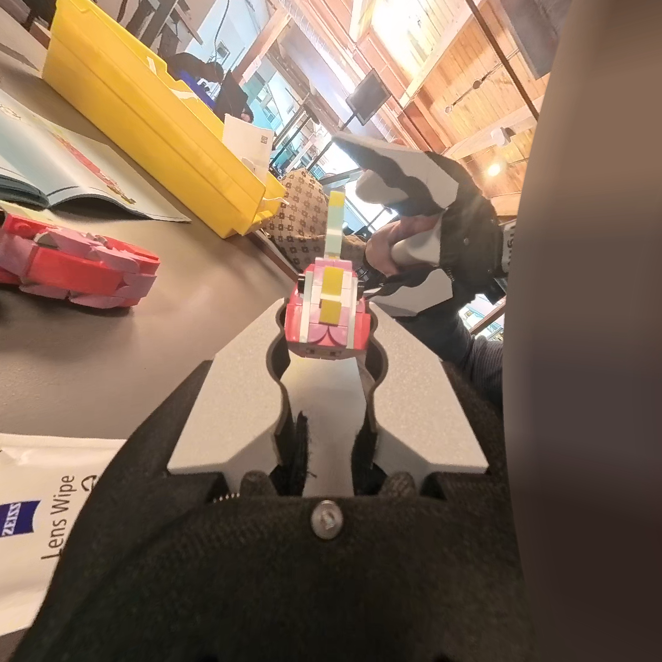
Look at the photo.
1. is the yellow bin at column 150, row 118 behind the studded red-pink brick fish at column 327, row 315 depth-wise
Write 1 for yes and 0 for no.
1
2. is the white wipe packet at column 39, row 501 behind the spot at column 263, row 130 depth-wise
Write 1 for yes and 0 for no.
0
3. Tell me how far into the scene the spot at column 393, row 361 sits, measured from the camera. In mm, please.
Somewhere near 94 millimetres.
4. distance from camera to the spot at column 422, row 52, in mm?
The depth is 4029 millimetres.
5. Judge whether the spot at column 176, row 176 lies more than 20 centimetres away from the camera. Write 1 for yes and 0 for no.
1
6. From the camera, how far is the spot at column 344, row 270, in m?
It's roughly 0.116 metres from the lens.
